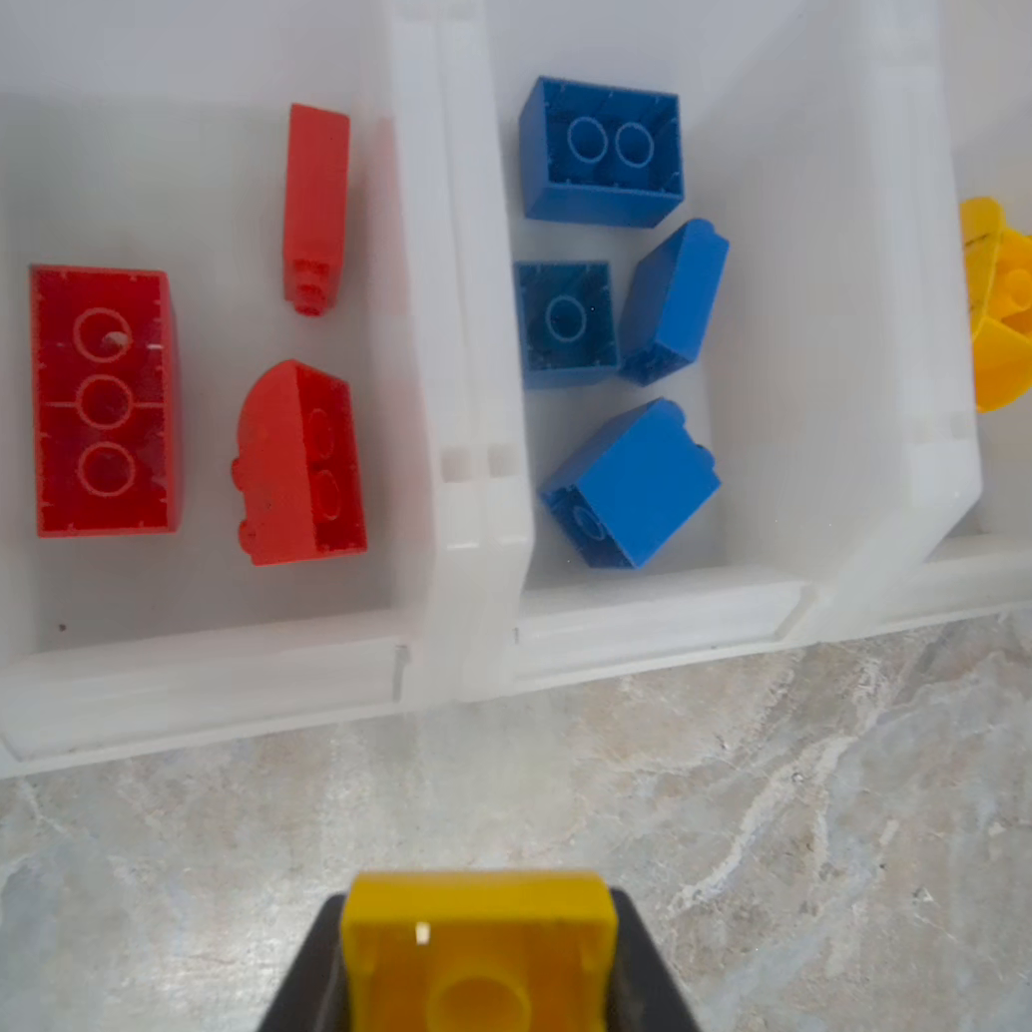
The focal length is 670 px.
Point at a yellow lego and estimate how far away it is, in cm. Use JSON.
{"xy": [477, 957], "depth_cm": 7.2}
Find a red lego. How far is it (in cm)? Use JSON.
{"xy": [104, 312], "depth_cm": 17.3}
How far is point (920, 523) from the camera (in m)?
0.172
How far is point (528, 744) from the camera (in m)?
0.225
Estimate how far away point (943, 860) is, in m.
0.267
